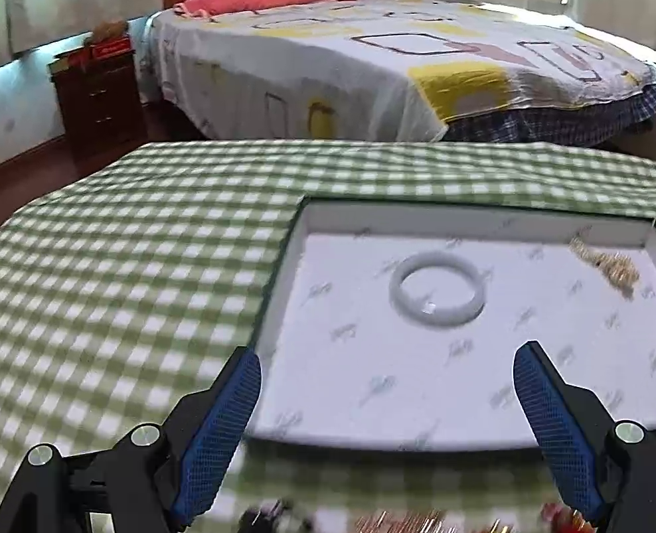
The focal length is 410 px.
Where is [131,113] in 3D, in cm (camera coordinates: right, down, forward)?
(-104.3, -76.5, 183.1)

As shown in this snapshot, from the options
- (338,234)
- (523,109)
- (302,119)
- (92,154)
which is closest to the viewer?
(338,234)

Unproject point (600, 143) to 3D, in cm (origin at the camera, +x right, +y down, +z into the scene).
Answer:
(83.2, -38.1, 101.1)

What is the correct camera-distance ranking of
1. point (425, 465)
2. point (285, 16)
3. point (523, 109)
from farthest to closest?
1. point (285, 16)
2. point (523, 109)
3. point (425, 465)

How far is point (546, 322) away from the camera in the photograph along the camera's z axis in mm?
257

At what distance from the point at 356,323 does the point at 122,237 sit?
253mm

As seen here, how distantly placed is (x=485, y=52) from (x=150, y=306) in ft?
2.51

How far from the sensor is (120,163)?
55.3cm

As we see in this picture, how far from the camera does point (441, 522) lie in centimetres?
16.7

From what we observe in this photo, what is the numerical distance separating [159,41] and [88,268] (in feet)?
5.86

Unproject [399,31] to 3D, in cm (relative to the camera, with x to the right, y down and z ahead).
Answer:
(15.4, -55.7, 84.0)

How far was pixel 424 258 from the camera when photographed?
30.8 cm

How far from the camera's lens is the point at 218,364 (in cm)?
25.4

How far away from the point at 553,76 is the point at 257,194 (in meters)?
0.72

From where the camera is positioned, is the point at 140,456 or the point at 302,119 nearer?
the point at 140,456

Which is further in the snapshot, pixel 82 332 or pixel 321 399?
pixel 82 332

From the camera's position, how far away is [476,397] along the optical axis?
0.22 m

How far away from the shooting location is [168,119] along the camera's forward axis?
2.06m

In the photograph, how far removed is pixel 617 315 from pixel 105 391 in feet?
1.22

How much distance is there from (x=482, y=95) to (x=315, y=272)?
47.8 cm

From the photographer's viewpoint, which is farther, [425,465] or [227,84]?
[227,84]

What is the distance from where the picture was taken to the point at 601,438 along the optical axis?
6.6 cm

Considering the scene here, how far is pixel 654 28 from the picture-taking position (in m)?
0.97
